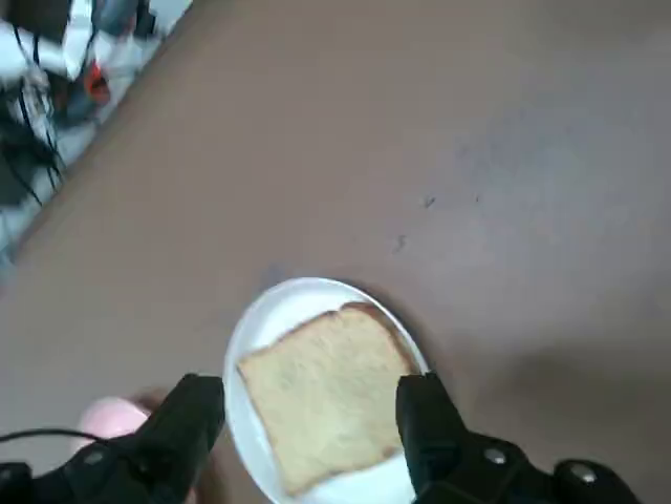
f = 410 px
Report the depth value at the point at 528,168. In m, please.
I'd estimate 0.243 m.
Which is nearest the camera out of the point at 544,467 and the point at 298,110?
Should be the point at 544,467.
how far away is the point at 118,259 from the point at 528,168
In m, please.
Straight line: 0.443 m.
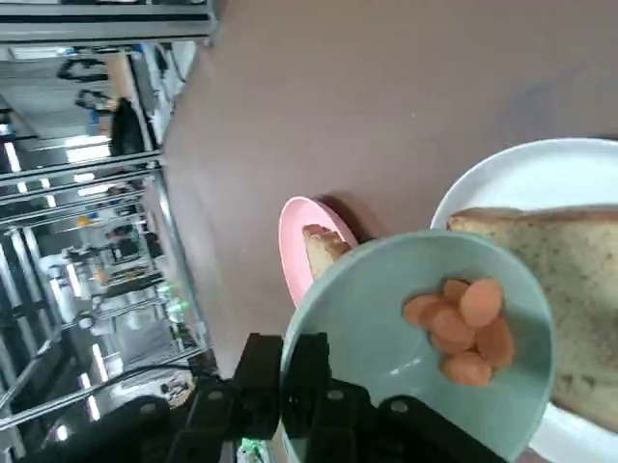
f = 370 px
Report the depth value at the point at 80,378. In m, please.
I'd estimate 3.799 m.
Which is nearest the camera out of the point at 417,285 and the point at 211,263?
Should be the point at 417,285.
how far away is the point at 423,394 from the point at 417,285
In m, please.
Straight line: 0.053 m.
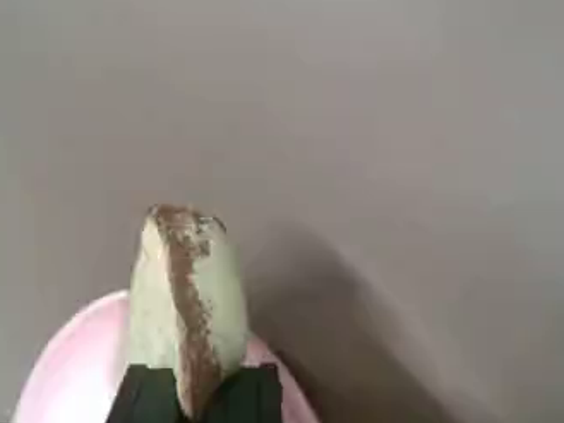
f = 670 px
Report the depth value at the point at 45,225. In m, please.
I'd estimate 0.384 m.
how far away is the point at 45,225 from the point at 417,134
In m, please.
Straight line: 0.234 m.
